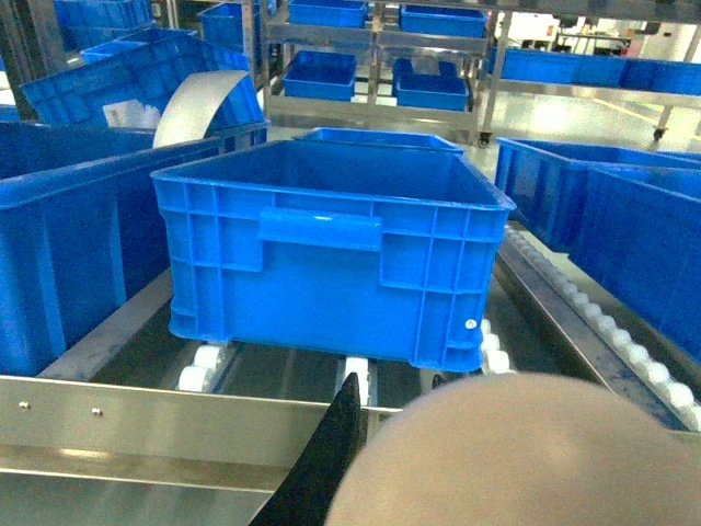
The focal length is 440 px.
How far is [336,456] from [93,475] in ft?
1.30

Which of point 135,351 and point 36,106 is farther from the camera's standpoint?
point 36,106

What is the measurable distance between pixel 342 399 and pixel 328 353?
36.9cm

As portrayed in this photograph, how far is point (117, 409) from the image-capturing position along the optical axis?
0.35 meters

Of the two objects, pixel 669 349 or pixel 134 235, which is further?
pixel 669 349

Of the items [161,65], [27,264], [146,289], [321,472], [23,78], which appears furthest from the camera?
[23,78]

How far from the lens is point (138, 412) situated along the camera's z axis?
35.2 centimetres

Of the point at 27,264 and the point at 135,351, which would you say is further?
the point at 135,351

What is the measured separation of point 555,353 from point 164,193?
440 mm

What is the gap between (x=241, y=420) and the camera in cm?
34.8

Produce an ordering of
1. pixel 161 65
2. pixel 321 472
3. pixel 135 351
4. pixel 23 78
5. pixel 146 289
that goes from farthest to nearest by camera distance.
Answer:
pixel 23 78
pixel 161 65
pixel 146 289
pixel 135 351
pixel 321 472

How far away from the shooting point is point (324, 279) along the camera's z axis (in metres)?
0.40

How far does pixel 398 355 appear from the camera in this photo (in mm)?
433

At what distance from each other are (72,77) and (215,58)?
243 millimetres

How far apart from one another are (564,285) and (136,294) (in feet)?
1.78

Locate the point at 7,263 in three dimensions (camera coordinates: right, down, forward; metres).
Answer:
(-0.265, -0.007, 0.326)

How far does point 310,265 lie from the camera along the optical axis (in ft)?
1.31

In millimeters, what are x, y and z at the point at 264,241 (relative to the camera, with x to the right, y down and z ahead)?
(-87, -28, 393)

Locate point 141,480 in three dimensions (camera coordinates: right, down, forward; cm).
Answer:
(-18.6, 17.6, 37.0)

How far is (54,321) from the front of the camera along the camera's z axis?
1.216 feet

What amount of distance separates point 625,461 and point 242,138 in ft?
2.98

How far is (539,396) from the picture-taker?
0.08 meters

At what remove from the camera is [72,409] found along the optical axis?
0.35 m
